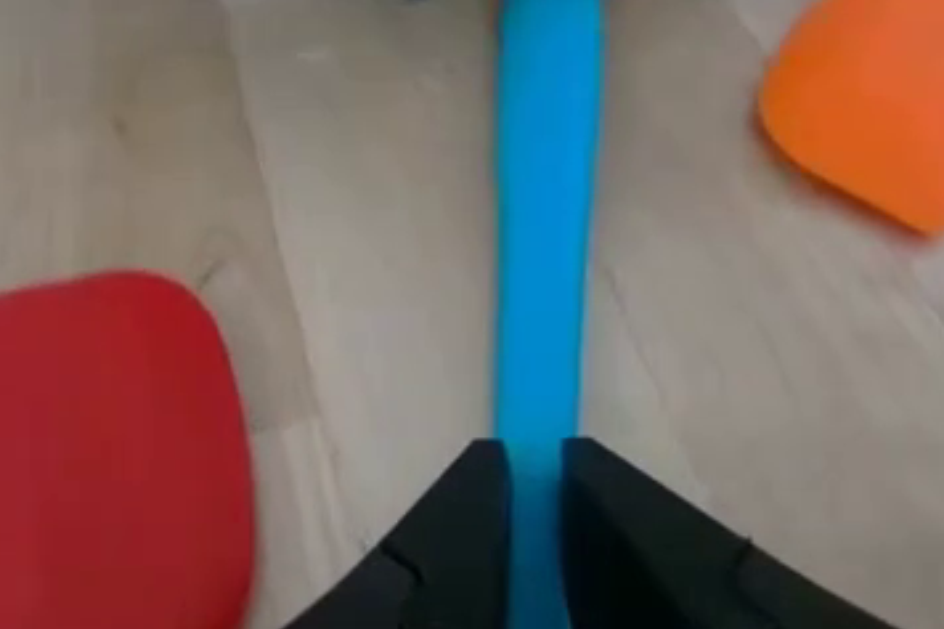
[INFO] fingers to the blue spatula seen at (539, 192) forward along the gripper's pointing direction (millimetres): 35
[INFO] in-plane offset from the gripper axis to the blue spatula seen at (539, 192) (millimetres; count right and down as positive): 4, -29
